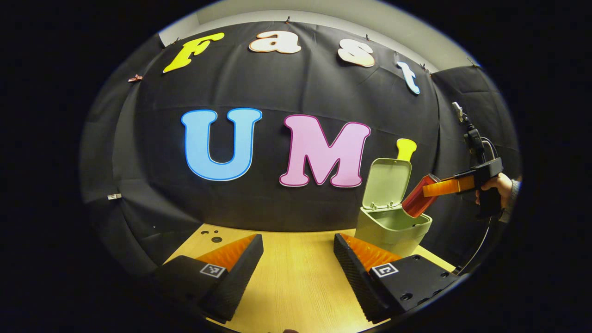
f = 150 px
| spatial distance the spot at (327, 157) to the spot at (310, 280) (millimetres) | 535 |
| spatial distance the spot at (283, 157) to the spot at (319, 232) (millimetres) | 494 |
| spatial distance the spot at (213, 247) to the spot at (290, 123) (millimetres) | 683 |
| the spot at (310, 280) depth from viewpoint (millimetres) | 382 |
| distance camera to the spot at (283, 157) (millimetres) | 557 |
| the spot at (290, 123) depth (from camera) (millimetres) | 524 |
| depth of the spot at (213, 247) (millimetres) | 500 |
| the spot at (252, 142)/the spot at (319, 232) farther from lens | spot at (319, 232) |
